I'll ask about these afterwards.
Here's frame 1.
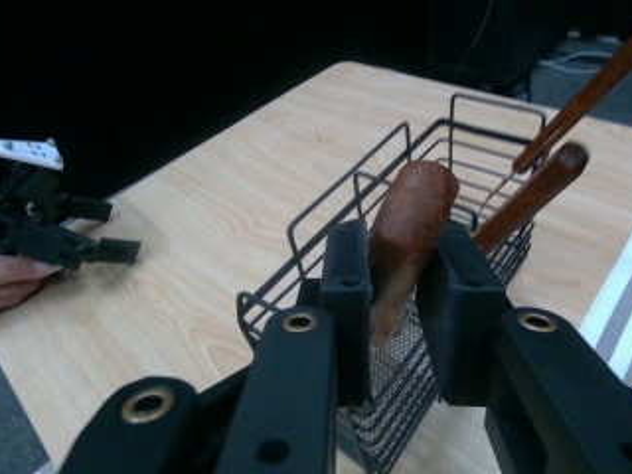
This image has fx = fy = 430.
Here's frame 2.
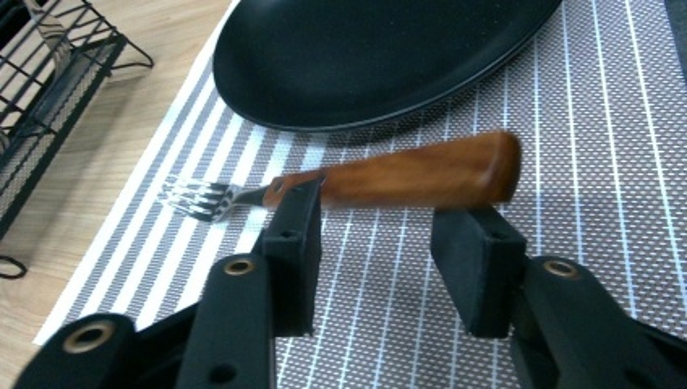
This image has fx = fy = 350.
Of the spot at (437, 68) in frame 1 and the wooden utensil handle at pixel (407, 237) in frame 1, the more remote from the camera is the spot at (437, 68) in frame 1.
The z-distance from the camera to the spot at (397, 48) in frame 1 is 1457 millimeters.
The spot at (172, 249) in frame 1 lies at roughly 456 millimeters from the camera.
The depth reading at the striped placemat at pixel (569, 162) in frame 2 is 138 millimeters.
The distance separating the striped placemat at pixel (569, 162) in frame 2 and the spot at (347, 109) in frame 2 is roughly 100 millimeters.
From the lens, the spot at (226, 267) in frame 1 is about 422 millimeters away.
